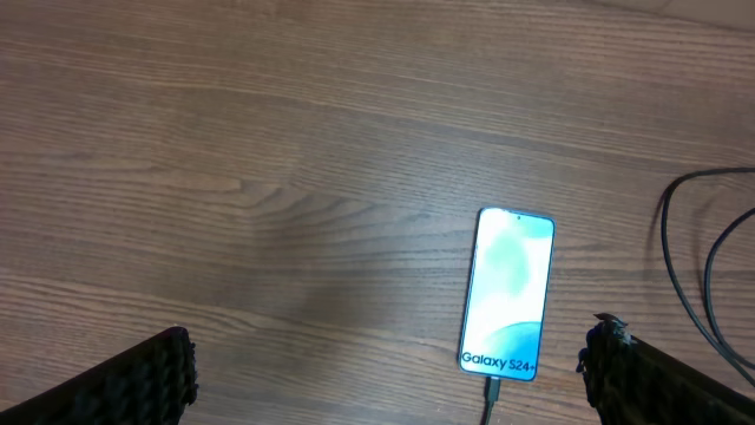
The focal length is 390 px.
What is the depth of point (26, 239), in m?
0.360
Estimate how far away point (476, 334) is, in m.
0.363
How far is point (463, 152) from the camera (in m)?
0.386
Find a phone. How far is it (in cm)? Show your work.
Location: (501, 331)
Edge pixels: (496, 375), (517, 212)
Span in pixels = √((517 - 496)² + (375 - 212)²) = 164 px
Actual span ≈ 15.7 cm
Distance from the camera = focal length · actual span / span in pixels = 390 · 15.7 / 164 = 37.3 cm
